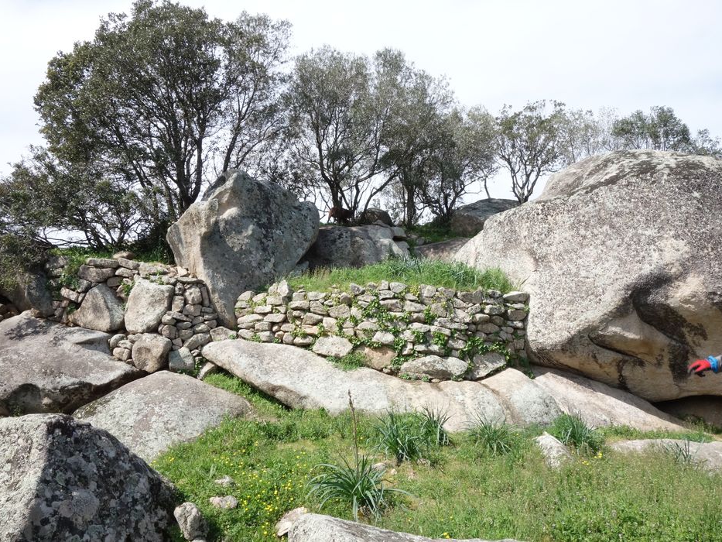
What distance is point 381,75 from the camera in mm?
21601

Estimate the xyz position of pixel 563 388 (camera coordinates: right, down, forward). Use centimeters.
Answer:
(435, 252, 1119)

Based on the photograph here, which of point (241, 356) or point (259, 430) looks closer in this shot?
point (259, 430)

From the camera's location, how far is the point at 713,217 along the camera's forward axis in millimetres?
10677

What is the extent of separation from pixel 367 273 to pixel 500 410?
14.6 feet

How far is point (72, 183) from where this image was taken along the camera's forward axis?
1341cm

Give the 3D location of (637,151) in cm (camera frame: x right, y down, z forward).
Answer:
(656, -284, 1236)

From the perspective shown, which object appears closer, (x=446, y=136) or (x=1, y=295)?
(x=1, y=295)

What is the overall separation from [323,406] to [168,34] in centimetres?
1162

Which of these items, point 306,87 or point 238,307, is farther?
point 306,87

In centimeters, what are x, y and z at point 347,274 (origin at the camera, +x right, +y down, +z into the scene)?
(-32, 9, 1281)

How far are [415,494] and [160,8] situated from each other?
15.2 m

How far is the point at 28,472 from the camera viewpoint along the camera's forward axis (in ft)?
15.3

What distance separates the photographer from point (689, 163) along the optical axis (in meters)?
11.4

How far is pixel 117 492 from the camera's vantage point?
5.11m

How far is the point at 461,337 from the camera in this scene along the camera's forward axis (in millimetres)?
11491

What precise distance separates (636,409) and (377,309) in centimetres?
588

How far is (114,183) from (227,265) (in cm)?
426

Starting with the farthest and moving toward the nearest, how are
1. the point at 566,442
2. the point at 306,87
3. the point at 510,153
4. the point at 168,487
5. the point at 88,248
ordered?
the point at 510,153 > the point at 306,87 > the point at 88,248 > the point at 566,442 > the point at 168,487

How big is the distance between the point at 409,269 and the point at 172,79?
9.21 metres

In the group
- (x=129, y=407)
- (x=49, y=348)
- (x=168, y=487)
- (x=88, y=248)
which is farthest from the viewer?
(x=88, y=248)

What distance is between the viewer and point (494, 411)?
1000 centimetres

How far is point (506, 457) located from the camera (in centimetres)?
730
